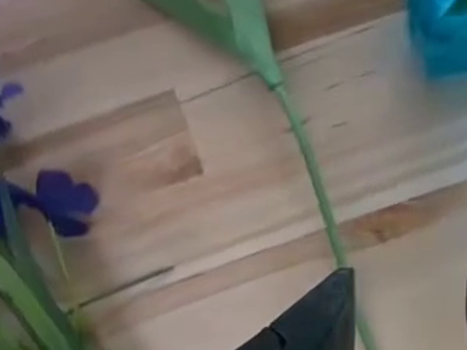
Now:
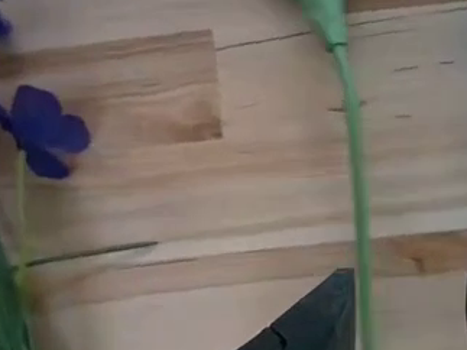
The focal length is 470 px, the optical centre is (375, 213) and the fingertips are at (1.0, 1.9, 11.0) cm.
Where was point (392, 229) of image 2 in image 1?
[351, 213]
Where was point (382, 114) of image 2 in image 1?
[322, 127]
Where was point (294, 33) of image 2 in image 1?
[239, 77]
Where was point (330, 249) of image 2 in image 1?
[307, 240]
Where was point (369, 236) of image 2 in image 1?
[335, 223]
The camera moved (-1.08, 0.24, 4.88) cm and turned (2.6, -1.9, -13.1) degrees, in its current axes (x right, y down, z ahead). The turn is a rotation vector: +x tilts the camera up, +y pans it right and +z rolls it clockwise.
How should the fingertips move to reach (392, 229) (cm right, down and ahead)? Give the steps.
In image 1: (351, 213)
Lens distortion: small
Without the rotation = (351, 213) rotated by (-2.6, 1.9, 13.1) degrees = (365, 230)
Parallax in x = 365 - 392 = -27 px
Pixels from centre = 365 - 375 = -10 px
Depth = (focal length * move right - pixels from centre * move ahead) / parallax = (470 * (-1.08) - (-10) * 4.88) / (-27) = (-507.6 - (-48.8)) / (-27) = -458.8 / (-27) = 17.0 cm
Right of the camera = (x - centre x) * depth / focal length = (392 - 375) * 17.0 / 470 = 0.6 cm
Down from the camera = (y - centre y) * depth / focal length = (229 - 213) * 17.0 / 470 = 0.6 cm
From the fingertips = (right, down, depth) - fingertips = (0.6, 0.6, 17.0) - (1.0, 1.9, 11.0) = (-0.4, -1.3, 6.0) cm
Would the fingertips close on that exact spot? no
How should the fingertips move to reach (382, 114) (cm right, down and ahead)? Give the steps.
In image 1: (322, 127)
Lens distortion: small
Without the rotation = (322, 127) rotated by (-2.6, 1.9, 13.1) degrees = (356, 141)
Parallax in y = 141 - 114 = 27 px
Pixels from centre = 141 - 213 = -72 px
Depth = (focal length * move down - pixels from centre * move ahead) / parallax = (470 * 0.24 - (-72) * 4.88) / 27 = (112.8 - (-351.36)) / 27 = 464.16 / 27 = 17.2 cm
Right of the camera = (x - centre x) * depth / focal length = (382 - 375) * 17.2 / 470 = 0.3 cm
Down from the camera = (y - centre y) * depth / focal length = (114 - 213) * 17.2 / 470 = -3.6 cm
From the fingertips = (right, down, depth) - fingertips = (0.3, -3.6, 17.2) - (1.0, 1.9, 11.0) = (-0.7, -5.5, 6.2) cm
Would the fingertips close on that exact spot? no
